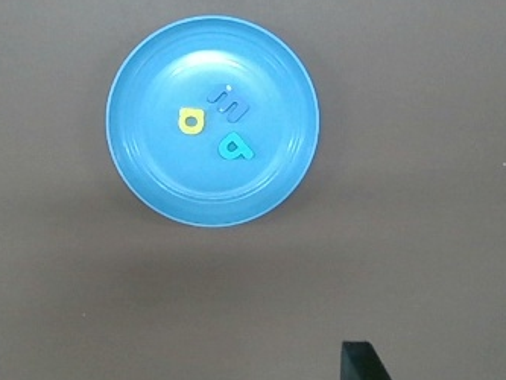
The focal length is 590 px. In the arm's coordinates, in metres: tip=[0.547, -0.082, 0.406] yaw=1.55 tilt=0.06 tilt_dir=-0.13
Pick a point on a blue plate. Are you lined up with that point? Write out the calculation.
Blue plate: pixel (213, 114)
Spot straight below the gripper: (198, 135)
Offset right in the image ≈ 0.014 m
Offset up in the image ≈ 0.019 m
Image right, in the arm's axes = (cos(yaw), sin(yaw)) = (cos(1.55), sin(1.55)) = (0.021, 1.000)
Image up, in the arm's axes = (-sin(yaw), cos(yaw)) = (-1.000, 0.021)
Move = offset right × image right + offset up × image up = 0.014 × (0.021, 1.000) + 0.019 × (-1.000, 0.021) = (-0.019, 0.014) m
Target = tip + move = (0.547, -0.082) + (-0.019, 0.014) = (0.528, -0.068) m
Distance to move = √((-0.019)² + 0.014²) = 0.024 m
Lined up (within 0.02 m)? 0.024 ≥ 0.02, so no
